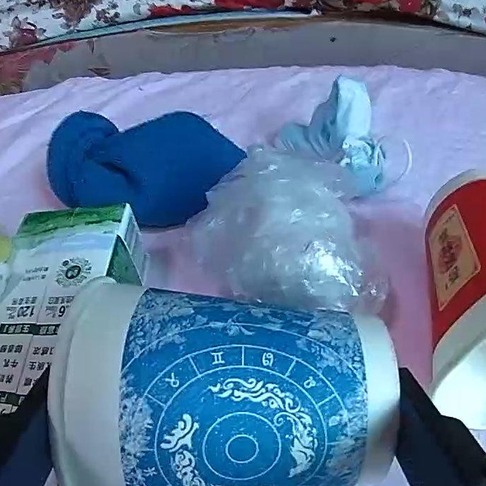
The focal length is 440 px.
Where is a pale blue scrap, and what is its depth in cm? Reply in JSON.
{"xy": [348, 135], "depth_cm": 21.9}
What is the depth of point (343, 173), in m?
0.167
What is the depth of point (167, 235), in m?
0.221
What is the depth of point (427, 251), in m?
0.156
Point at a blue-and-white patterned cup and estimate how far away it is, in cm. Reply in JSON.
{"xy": [228, 396], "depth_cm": 9.7}
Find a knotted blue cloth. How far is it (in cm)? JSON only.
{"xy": [144, 170], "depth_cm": 20.9}
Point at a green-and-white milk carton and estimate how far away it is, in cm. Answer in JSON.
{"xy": [38, 318], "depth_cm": 14.5}
